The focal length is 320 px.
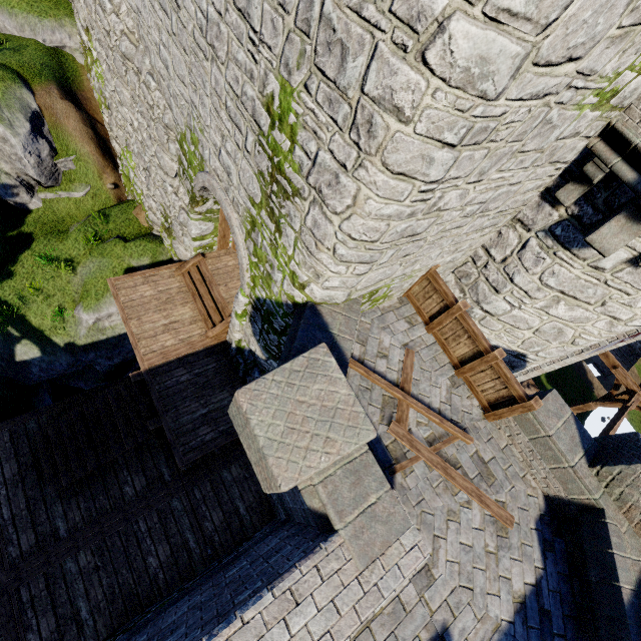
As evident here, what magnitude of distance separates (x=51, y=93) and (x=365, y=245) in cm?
1203

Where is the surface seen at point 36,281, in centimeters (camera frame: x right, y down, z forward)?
(-921, -125, 1040)

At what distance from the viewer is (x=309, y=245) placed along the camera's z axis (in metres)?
4.91

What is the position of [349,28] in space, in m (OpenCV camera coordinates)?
(0.27, -2.81, 3.09)

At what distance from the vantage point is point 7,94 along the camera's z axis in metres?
9.20

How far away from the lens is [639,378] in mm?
25797

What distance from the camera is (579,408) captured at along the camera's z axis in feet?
48.3

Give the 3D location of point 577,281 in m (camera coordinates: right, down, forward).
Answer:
(5.29, -0.79, 6.60)

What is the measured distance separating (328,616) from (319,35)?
6.52 metres

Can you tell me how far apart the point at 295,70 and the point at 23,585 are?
12.4 m

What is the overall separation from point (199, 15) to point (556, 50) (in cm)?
564

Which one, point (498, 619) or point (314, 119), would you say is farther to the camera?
point (498, 619)

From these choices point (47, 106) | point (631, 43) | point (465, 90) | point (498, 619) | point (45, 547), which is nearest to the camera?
point (465, 90)

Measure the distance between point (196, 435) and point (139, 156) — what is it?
9.07 metres

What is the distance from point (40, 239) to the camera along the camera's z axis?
10805 millimetres

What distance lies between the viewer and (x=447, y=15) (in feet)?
7.94

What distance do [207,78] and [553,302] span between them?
850cm

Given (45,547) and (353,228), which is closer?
(353,228)

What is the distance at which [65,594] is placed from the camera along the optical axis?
7934 mm

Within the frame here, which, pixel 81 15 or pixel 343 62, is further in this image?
pixel 81 15

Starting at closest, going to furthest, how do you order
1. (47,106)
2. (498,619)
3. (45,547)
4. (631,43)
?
1. (631,43)
2. (498,619)
3. (45,547)
4. (47,106)

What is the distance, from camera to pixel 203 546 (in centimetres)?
918

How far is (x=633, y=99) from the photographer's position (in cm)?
455
